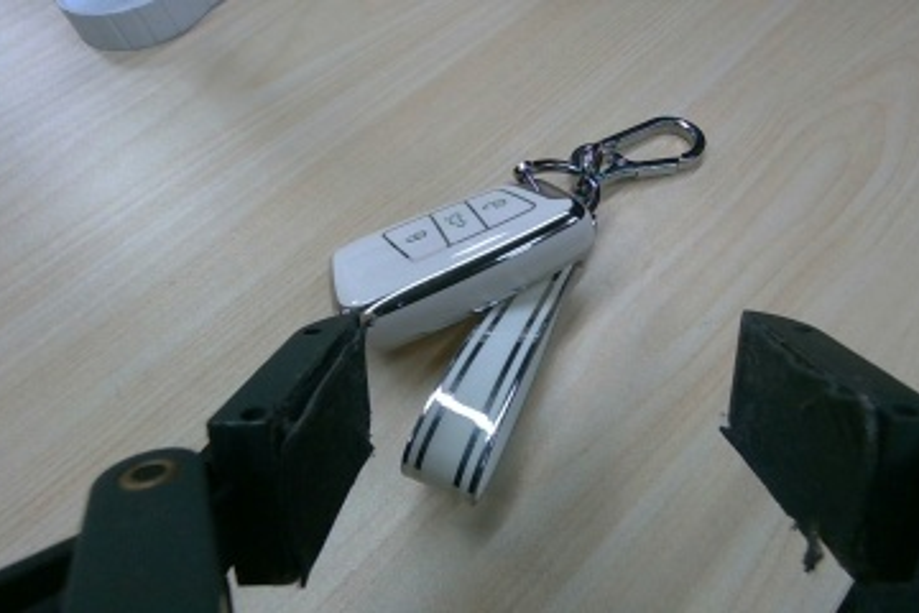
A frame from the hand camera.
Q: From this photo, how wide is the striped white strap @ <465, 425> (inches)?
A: 0.7 inches
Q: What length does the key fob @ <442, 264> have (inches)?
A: 2.5 inches
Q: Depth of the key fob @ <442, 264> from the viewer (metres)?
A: 0.129 metres
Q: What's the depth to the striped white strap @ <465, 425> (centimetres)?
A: 11.6 centimetres
